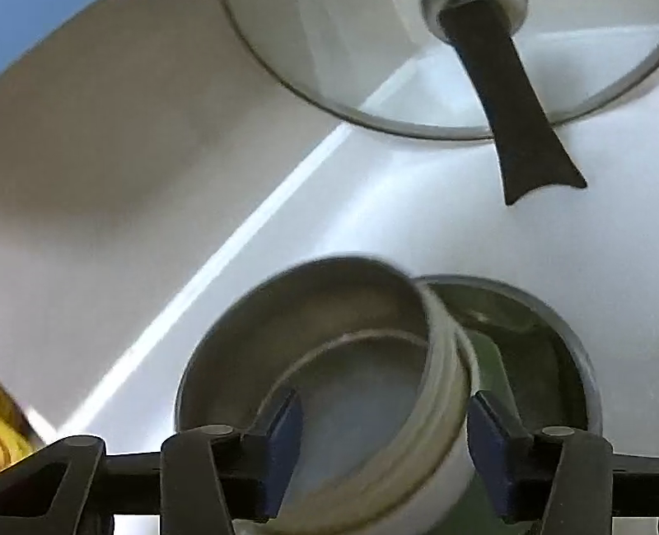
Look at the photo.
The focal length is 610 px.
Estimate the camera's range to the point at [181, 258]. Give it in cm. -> 44.4 centimeters
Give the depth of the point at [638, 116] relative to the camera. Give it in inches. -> 17.1 inches
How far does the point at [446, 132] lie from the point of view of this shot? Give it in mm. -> 501 millimeters
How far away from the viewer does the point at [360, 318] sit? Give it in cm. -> 27.6 centimeters
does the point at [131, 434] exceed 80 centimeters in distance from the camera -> no
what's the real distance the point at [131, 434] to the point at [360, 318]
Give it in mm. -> 227 millimeters
